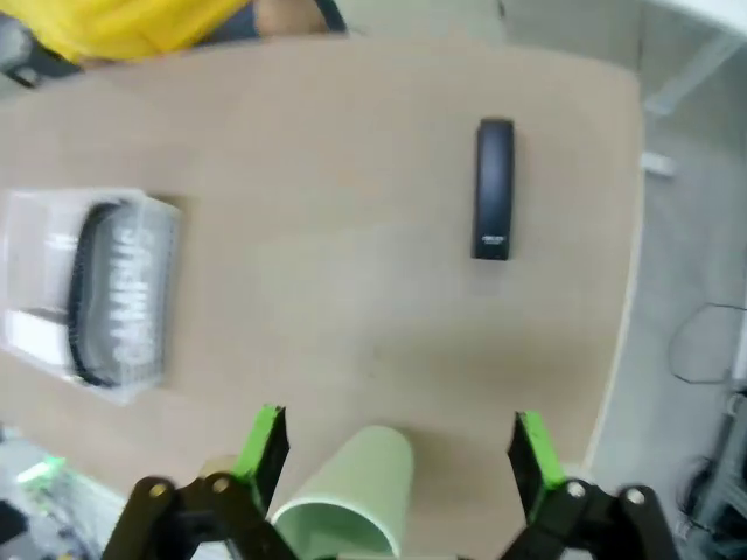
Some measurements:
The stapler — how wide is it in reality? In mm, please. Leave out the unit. 30
